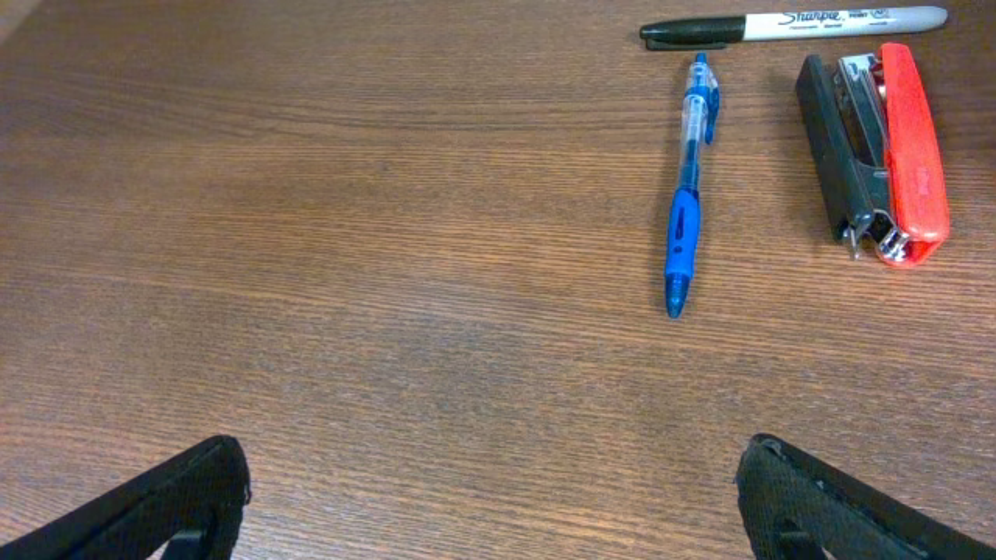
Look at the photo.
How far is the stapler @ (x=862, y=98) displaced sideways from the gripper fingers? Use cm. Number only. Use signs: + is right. 15.1
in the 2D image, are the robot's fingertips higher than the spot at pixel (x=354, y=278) No
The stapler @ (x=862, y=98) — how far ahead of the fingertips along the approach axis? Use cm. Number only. 14.9
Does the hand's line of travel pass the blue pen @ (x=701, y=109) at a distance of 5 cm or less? No
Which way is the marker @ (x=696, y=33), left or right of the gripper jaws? right
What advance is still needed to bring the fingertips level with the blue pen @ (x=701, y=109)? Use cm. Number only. 17.3
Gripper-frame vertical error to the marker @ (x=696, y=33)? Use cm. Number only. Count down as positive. -7.3
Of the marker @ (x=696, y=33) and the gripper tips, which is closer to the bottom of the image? The gripper tips
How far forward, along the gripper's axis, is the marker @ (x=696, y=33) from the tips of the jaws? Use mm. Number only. 216
